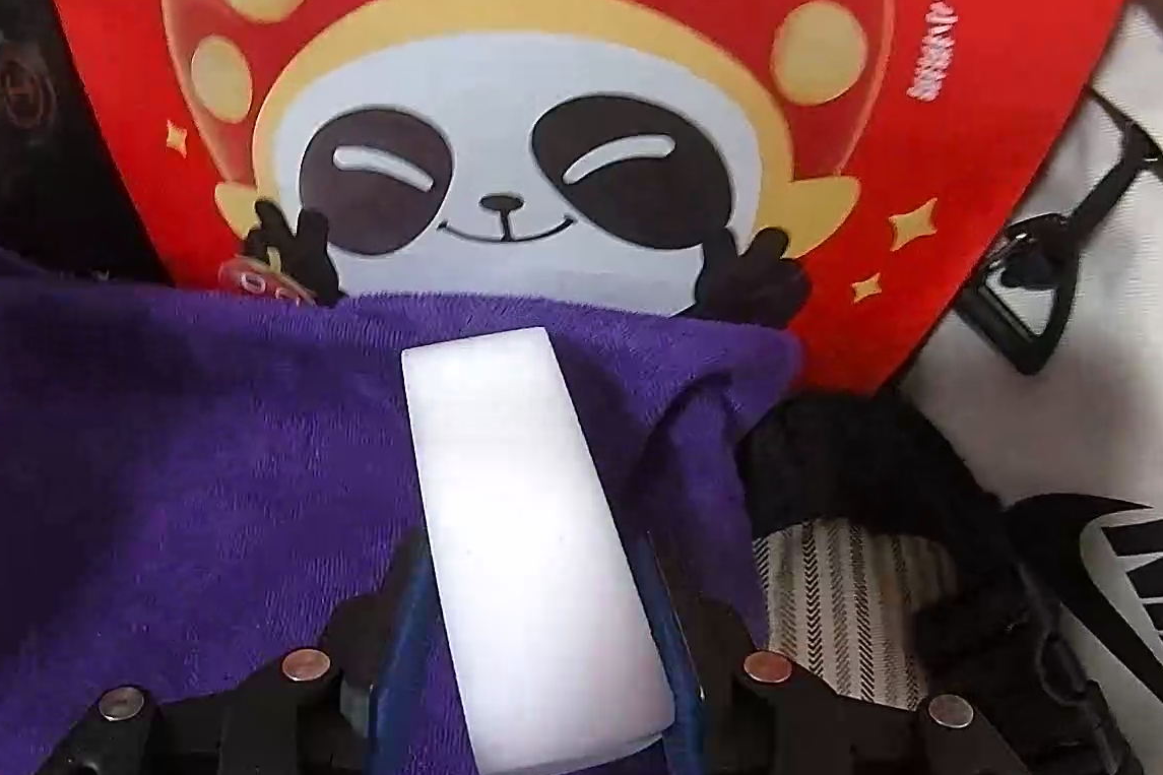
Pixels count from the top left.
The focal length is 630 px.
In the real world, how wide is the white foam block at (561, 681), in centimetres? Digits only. 3
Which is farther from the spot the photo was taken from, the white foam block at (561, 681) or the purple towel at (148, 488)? purple towel
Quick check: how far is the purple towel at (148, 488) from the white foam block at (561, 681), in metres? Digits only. 0.14
